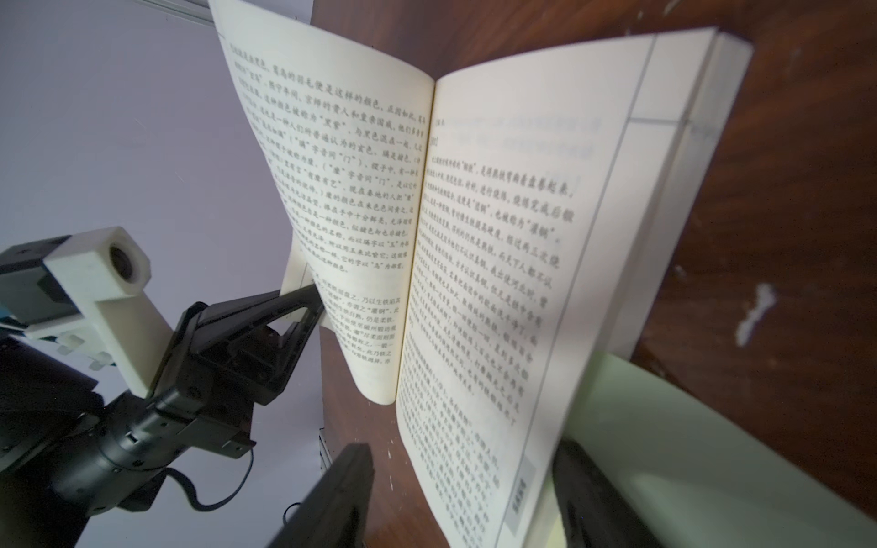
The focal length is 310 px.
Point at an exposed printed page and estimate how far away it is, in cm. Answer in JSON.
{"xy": [546, 162], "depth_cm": 9.6}
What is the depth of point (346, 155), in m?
0.146
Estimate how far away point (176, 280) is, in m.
0.517
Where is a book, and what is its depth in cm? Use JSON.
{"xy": [488, 197], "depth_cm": 12.0}
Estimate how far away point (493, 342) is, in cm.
12.3
